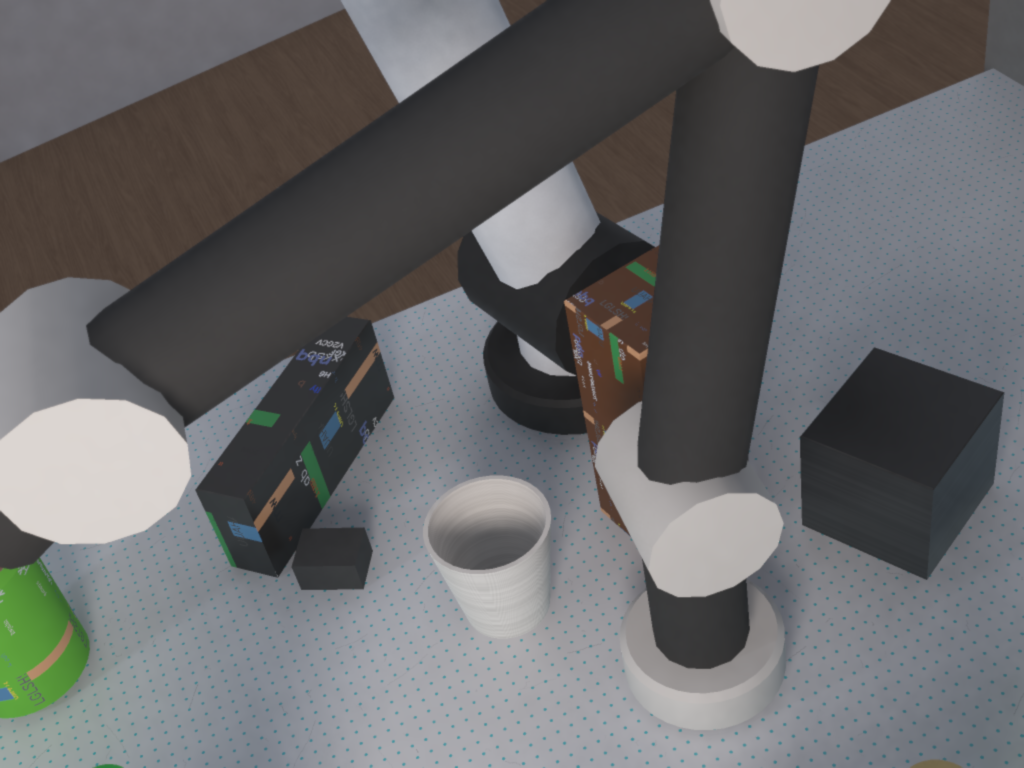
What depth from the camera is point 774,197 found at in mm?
561

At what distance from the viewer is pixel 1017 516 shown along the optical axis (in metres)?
0.848

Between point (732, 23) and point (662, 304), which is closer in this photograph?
point (732, 23)

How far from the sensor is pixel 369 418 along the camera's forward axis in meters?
0.995

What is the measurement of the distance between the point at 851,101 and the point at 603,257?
6.813 ft

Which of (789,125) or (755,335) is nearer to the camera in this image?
(789,125)

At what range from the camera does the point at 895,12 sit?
3024 mm

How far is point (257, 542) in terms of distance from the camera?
2.915 feet

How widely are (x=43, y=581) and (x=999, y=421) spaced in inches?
23.74

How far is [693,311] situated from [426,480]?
0.400 meters

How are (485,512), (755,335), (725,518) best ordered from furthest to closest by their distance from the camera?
(485,512)
(725,518)
(755,335)

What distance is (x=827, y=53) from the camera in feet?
1.669

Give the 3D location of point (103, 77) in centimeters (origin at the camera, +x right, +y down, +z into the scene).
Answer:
(-98.7, -74.1, 322.5)

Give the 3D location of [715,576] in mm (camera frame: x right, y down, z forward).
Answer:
(105, 99, 689)

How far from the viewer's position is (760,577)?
846mm

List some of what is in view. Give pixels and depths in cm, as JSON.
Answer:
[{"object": "cup", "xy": [491, 540], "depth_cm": 86.4}]

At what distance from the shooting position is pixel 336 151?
510mm

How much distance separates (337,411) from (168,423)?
1.480 feet
